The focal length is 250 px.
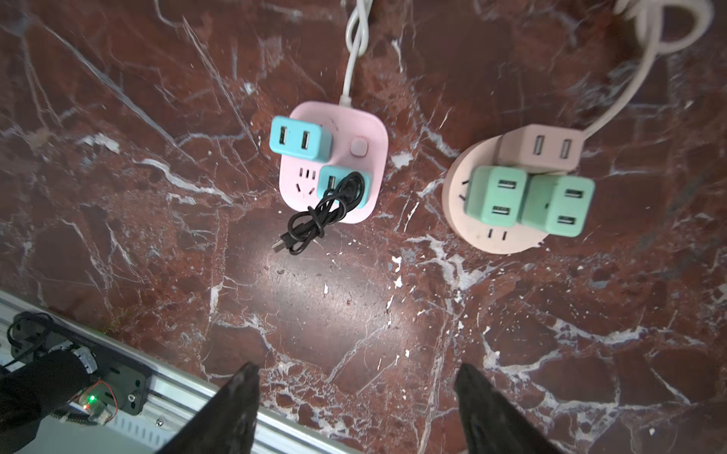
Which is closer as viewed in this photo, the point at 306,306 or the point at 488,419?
the point at 488,419

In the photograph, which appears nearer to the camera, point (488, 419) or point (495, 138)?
point (488, 419)

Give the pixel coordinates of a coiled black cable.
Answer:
[314,220]

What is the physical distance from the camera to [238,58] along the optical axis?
0.264 metres

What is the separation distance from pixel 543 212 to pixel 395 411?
27.0 cm

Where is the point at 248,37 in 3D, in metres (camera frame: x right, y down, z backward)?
(-0.107, -0.182, -0.260)

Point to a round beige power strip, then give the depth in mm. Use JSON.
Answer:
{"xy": [500, 237], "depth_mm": 236}

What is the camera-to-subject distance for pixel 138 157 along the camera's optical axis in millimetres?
296

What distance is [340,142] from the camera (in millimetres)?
238

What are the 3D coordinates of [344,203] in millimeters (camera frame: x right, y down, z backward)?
(-7, -16, -176)

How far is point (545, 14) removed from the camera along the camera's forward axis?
227 millimetres

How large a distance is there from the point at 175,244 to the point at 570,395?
0.485 m

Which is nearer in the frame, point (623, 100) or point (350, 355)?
point (623, 100)

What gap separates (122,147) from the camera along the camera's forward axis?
29.7cm

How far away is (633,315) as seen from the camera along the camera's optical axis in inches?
10.37

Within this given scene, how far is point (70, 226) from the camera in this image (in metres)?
0.323

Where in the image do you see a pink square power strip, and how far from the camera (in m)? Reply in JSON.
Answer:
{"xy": [369, 129], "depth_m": 0.234}

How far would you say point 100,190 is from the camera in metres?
0.310

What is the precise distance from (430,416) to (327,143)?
317 millimetres

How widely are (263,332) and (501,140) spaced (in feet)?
1.048
